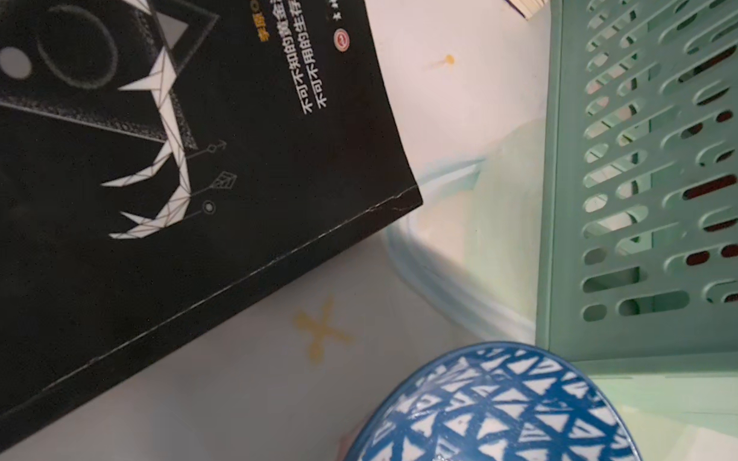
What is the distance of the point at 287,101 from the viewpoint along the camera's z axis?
5.35 inches

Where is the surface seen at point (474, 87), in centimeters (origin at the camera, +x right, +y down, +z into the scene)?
(5.1, -6.4, 21.8)

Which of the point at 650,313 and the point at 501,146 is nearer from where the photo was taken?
the point at 650,313

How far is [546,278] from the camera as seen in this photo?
20.1 cm

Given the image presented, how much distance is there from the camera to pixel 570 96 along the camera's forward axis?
0.232 metres

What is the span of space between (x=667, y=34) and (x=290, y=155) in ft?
0.579

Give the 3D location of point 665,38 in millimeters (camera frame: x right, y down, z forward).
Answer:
(127, -75, 202)

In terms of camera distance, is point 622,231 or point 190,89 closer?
point 190,89

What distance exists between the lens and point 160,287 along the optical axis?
108 millimetres

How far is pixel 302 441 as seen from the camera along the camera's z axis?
0.128m

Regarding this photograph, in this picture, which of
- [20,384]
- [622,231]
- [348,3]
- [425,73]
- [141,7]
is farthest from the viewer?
[425,73]

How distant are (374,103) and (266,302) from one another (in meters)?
0.078

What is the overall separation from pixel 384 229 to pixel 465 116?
0.248 feet

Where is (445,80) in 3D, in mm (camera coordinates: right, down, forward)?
(35, -65, 209)

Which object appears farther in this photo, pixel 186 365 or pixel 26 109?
pixel 186 365

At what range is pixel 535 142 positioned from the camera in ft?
0.755

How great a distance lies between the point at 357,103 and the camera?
6.00 inches

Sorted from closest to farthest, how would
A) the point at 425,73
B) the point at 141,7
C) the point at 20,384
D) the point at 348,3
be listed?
the point at 20,384, the point at 141,7, the point at 348,3, the point at 425,73

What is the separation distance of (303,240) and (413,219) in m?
0.058

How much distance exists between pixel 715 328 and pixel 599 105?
0.118 meters

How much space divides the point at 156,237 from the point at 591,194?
0.184m

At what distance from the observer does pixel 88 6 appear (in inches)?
3.98

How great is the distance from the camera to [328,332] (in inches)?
5.66
